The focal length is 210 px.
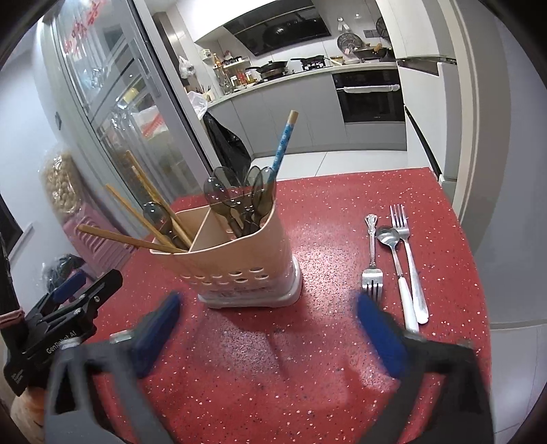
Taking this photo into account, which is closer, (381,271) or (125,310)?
(381,271)

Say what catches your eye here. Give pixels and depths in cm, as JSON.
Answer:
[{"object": "white-handled spoon", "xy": [406, 299], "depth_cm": 19.7}, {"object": "red table", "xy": [307, 358], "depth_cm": 20.4}, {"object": "blue patterned chopstick", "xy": [281, 146], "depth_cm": 19.7}, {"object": "holder", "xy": [239, 259], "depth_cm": 20.3}, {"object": "fork", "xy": [372, 259], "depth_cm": 25.7}]

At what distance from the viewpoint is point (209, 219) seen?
0.252 metres

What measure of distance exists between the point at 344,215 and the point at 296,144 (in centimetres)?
177.8

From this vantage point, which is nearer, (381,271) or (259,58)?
(381,271)

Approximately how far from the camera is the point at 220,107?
1.910 m

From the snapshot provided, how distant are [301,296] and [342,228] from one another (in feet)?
0.444

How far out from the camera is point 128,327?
0.320 meters

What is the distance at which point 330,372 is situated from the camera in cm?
18.3

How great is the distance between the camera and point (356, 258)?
27.9cm

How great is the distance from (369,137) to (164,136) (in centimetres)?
158.4

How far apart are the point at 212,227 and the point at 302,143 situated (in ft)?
6.148

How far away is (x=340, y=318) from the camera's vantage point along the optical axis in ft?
0.740

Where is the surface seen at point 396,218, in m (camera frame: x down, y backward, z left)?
(-0.024, -0.291, -0.206)

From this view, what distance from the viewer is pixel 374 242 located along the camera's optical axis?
0.281m

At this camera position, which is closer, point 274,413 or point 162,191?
point 274,413

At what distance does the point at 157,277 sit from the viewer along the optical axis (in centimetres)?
40.1

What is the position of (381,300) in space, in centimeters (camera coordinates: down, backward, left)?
(8.1, -22.1, -13.8)
